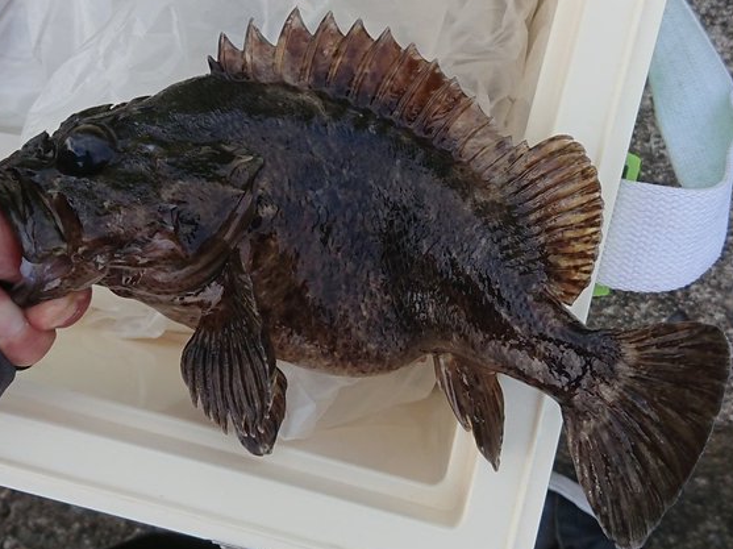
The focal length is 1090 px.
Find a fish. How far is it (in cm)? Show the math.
Pixel: (363, 250)
Edges: (36, 136), (717, 395)
Size in pixels = √((717 - 36)² + (395 - 136)²) = 729 px
Actual size ≈ 24.0 cm
Depth = focal length × actual size / size in pixels = 1090 × 24.0 / 729 = 35.9 cm
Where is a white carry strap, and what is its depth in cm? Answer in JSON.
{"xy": [698, 159], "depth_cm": 39.1}
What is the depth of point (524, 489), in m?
0.35
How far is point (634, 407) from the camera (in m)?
0.35
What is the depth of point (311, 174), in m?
0.36
